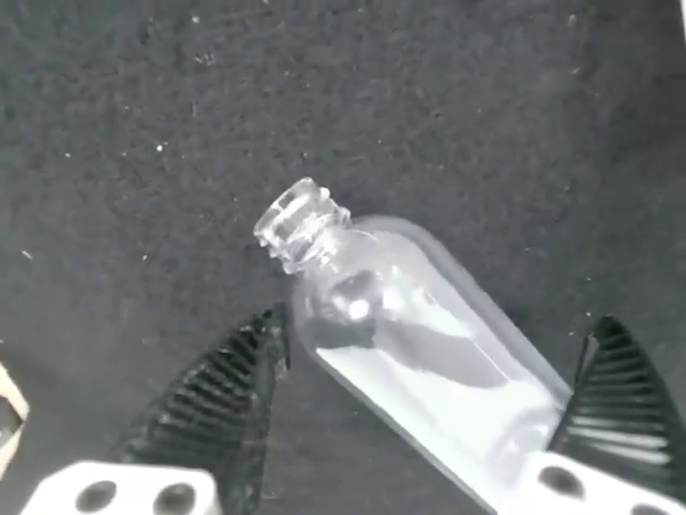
Input: Let me know the depth of the black table at 162,106. (Unit: cm) Format: JSON
Output: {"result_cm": 12.1}
Input: Say the depth of the surface at 202,279. (Unit: cm) Format: JSON
Output: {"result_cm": 14.2}
Input: How far back from the surface at 632,493 is the surface at 456,91 along the optical axis in cm? Format: JSON
Output: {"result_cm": 4.9}
Input: Next, the distance between the surface at 20,356 and the black table at 162,106. (Unit: cm) Format: JSON
Output: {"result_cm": 9.7}
Input: Say which is nearer to the lens: the surface at 26,327 or the surface at 240,29. Format: JSON
Output: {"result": "surface at 240,29"}
Input: Range to the surface at 20,356 in cm? Format: JSON
Output: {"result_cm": 15.6}
Input: camera to the surface at 40,98 distance pls
(Unit: cm) Format: JSON
Output: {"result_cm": 12.0}
